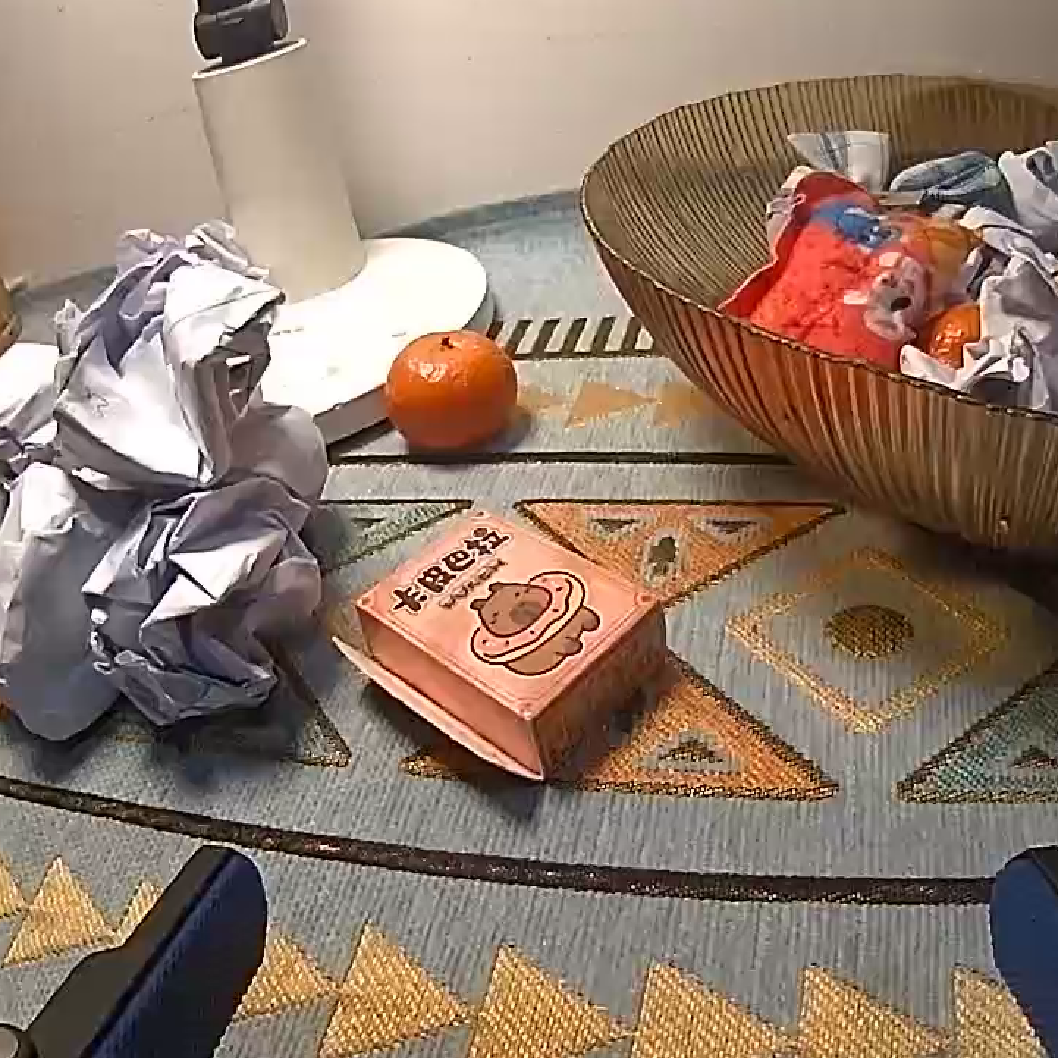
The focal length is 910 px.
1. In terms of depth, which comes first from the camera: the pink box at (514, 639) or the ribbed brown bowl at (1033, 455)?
The ribbed brown bowl, by the look of it.
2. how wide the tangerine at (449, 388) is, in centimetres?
That'd be about 3.9 centimetres.
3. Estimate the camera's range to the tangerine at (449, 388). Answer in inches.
That's 9.6 inches.
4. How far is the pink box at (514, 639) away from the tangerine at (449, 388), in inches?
Roughly 3.9 inches in a straight line.
